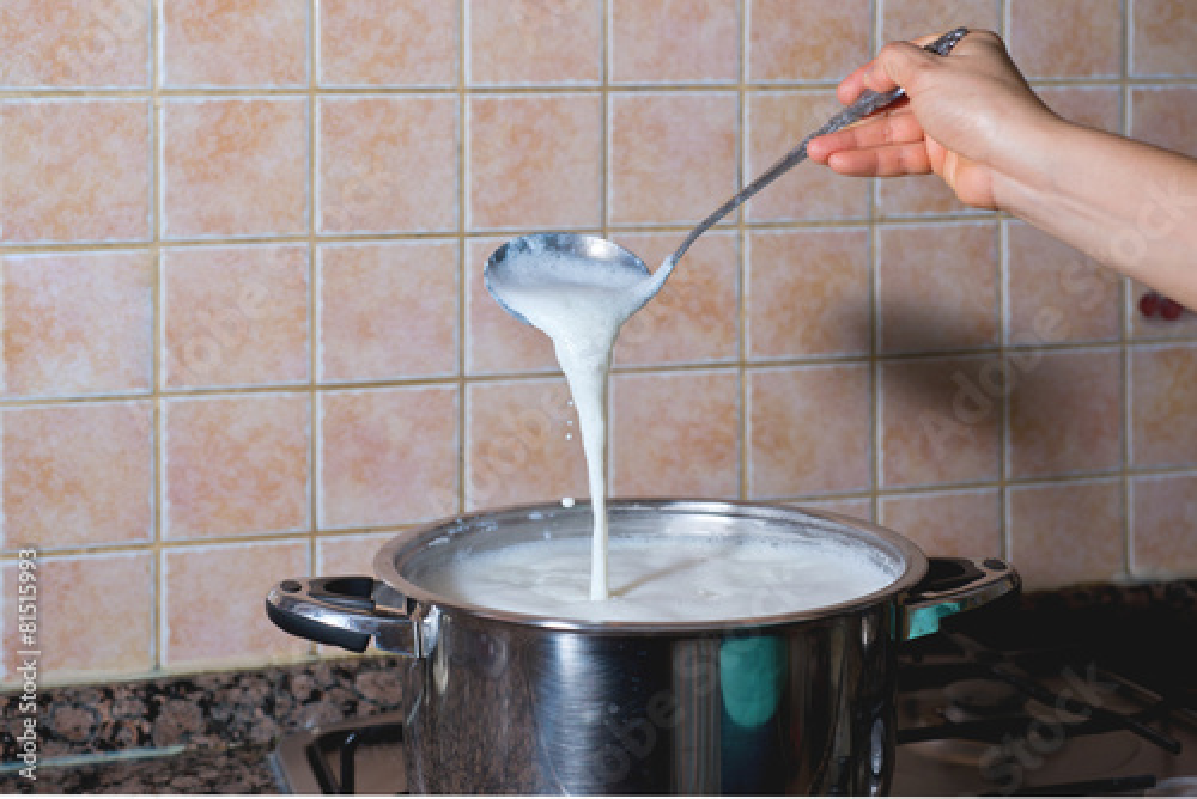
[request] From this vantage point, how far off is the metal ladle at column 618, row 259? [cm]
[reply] 122.2cm
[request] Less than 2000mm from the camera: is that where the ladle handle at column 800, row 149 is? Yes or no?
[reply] yes
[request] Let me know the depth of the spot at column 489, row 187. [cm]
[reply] 130.9cm
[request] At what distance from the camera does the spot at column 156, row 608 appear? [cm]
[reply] 127.7cm
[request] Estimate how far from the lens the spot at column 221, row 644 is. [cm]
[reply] 129.1cm
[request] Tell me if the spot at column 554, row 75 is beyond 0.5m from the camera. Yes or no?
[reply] yes
